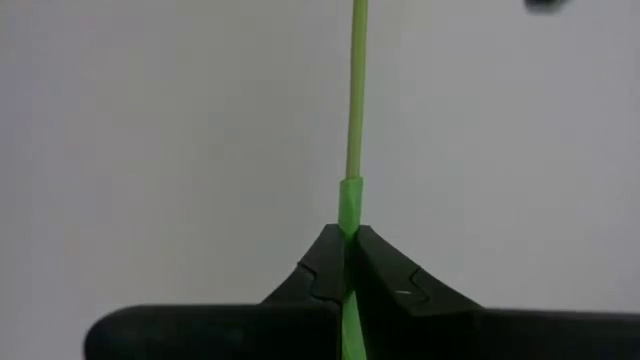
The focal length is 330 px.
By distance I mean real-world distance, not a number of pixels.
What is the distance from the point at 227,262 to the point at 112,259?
0.09m

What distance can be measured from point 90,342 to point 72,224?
0.28 metres

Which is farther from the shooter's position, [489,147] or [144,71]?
[489,147]

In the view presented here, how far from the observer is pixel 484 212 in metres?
0.28

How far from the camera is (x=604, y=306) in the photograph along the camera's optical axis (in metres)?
0.31

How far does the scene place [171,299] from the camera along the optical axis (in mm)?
268

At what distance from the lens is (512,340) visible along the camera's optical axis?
35mm

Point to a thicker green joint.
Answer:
(349, 195)

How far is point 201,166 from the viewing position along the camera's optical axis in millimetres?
258

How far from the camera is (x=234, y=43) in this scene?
0.819ft

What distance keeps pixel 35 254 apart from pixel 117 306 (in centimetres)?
7.5

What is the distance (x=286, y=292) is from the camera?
0.06m

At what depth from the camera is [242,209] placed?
0.27 m

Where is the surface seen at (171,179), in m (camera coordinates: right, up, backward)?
(-0.120, 0.002, -0.257)

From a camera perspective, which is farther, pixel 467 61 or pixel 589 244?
pixel 589 244

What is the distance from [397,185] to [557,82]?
166mm

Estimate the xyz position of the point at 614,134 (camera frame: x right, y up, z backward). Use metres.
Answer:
(0.263, 0.043, -0.288)
